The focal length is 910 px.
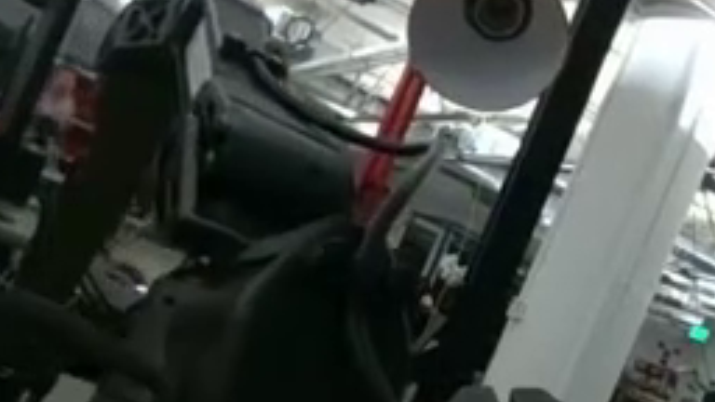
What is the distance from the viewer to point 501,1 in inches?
35.01

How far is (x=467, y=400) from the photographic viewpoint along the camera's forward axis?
3.86 inches

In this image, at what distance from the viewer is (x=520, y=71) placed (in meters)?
0.881

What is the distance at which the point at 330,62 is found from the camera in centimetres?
556.9

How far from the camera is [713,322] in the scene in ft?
17.999

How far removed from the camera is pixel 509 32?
0.885 metres
